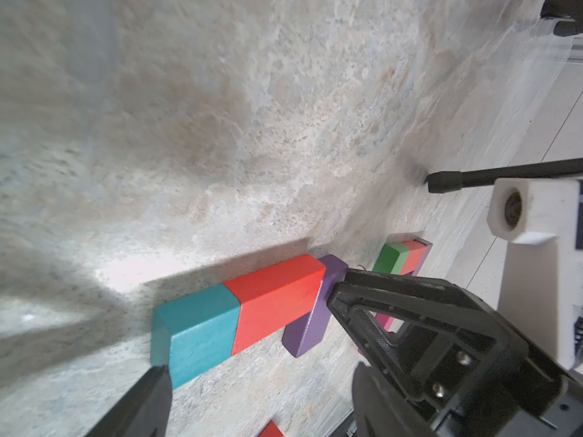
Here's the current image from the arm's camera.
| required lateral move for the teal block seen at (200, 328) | left |
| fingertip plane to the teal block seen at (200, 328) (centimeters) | 1 |
